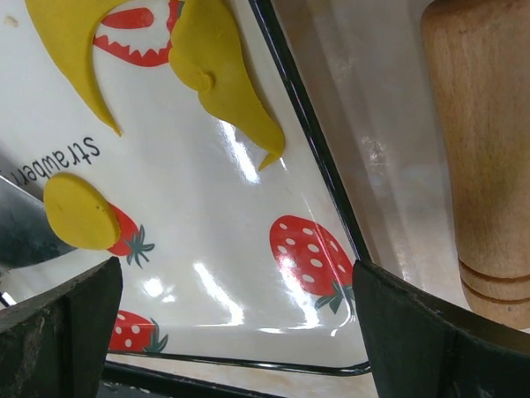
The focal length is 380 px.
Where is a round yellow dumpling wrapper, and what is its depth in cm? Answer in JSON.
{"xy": [84, 224], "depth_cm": 24.1}
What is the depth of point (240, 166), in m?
0.17
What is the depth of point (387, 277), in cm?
12.1
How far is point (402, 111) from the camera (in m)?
0.13
